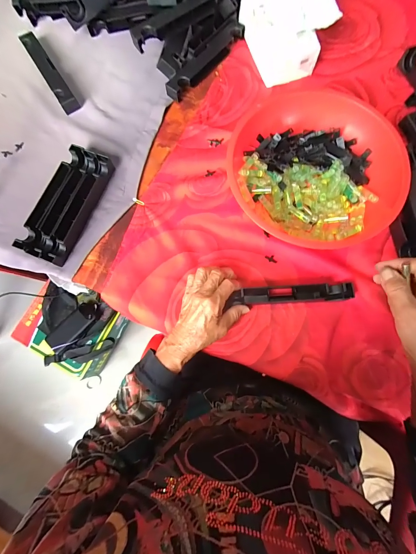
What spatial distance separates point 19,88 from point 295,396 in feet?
2.501

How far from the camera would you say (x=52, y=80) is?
0.493 metres

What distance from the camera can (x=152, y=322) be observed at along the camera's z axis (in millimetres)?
410

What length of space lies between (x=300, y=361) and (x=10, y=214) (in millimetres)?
541

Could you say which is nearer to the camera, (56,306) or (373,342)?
(373,342)

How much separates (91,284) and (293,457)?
369 millimetres

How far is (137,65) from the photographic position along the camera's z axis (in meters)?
0.514

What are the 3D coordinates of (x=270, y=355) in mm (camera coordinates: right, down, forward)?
(93, 117, 393)

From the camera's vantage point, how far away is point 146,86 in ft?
1.655

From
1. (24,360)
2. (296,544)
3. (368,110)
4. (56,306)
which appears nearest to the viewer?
(296,544)

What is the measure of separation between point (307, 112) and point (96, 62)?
1.395 feet

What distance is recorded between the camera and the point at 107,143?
476 mm

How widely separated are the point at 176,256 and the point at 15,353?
1032mm

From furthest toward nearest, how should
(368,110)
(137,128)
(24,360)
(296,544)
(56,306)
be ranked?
1. (24,360)
2. (56,306)
3. (137,128)
4. (368,110)
5. (296,544)

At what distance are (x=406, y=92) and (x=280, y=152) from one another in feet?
0.913

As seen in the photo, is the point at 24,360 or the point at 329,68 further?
the point at 24,360

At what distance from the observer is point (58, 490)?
271 mm

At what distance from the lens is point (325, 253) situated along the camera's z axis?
16.52 inches

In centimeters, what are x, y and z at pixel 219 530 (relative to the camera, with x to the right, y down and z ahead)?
(0.8, 18.8, 19.5)

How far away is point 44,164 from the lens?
1.577ft

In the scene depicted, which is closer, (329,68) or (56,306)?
(329,68)

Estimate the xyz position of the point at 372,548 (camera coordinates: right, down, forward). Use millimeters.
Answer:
(130, 214, 208)

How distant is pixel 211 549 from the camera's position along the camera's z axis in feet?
0.596
